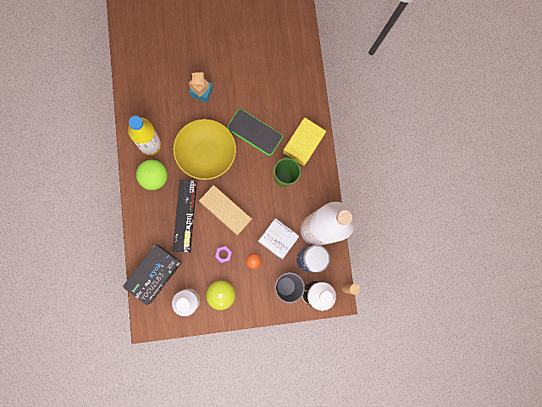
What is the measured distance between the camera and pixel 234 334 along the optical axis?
74.78 inches

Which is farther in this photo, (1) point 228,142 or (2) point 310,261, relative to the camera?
(1) point 228,142

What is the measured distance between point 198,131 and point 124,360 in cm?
112.2

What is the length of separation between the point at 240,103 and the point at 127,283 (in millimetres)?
568

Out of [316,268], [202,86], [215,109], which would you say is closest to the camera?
[316,268]

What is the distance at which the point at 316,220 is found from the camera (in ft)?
3.27

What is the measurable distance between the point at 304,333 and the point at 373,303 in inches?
13.14

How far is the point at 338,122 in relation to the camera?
2073mm

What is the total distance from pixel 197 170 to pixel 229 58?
33.4 cm

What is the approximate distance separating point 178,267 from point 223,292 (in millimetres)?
148

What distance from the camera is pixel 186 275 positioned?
3.864ft

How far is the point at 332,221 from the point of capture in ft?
3.12

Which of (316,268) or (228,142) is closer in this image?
(316,268)

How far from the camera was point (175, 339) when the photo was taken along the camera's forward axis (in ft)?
6.15

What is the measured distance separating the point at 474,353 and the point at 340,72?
140.1 centimetres

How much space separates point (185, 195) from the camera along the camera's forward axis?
3.845 feet

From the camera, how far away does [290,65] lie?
4.218ft

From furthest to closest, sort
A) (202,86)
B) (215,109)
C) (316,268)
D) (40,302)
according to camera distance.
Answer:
1. (40,302)
2. (215,109)
3. (202,86)
4. (316,268)

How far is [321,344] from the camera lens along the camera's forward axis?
6.319ft

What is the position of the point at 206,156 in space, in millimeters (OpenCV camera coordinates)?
(-176, -128, 1223)

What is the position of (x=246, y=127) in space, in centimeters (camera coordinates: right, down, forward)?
(-6.9, -20.9, 124.0)

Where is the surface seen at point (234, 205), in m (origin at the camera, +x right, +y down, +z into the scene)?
(-0.096, 0.006, 1.171)
